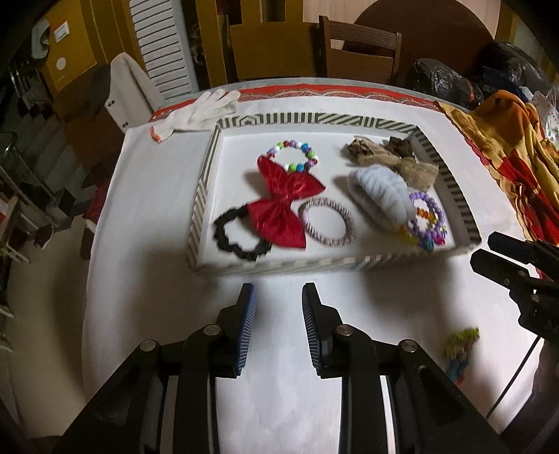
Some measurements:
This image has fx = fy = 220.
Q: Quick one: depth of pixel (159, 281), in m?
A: Estimated at 0.202 m.
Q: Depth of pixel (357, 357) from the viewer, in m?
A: About 0.062 m from the camera.
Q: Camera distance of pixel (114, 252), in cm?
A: It's 21.8 cm away.
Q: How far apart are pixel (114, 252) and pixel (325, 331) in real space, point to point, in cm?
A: Around 27.4 cm.
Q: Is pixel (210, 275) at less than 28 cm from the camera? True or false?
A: true
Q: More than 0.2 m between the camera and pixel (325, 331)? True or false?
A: false
